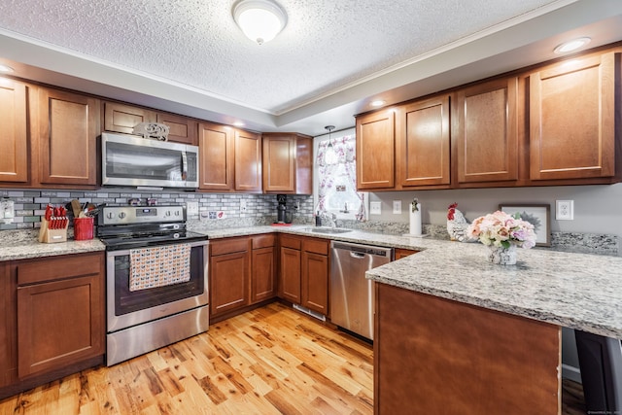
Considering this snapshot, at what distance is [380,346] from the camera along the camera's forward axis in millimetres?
1200

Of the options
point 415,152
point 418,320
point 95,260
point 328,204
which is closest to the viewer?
point 418,320

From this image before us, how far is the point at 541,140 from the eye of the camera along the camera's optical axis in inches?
67.3

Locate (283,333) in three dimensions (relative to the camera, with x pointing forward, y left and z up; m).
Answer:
(2.47, 0.26, -1.17)

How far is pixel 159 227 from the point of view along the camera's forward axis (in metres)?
2.68

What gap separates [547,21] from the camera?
1.45 metres

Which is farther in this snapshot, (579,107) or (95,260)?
(95,260)

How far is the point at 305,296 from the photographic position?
282 cm

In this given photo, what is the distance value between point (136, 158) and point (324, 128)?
6.54 ft

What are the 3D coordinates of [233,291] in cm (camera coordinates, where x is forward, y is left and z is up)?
(276, 80, -87)

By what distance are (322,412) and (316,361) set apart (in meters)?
0.50

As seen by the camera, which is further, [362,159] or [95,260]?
[362,159]

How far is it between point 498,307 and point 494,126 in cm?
151

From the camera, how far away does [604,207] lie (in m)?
1.73

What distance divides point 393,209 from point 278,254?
1.40 m

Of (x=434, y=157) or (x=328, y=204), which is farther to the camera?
(x=328, y=204)

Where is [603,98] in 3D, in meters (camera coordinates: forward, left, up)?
(1.51, -1.65, 0.62)

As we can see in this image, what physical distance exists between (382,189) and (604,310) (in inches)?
71.9

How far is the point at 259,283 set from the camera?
2.97 metres

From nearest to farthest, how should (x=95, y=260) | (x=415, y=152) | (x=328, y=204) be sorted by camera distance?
(x=95, y=260)
(x=415, y=152)
(x=328, y=204)

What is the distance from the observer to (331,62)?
204 centimetres

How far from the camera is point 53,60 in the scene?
179 cm

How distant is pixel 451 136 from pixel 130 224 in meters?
2.90
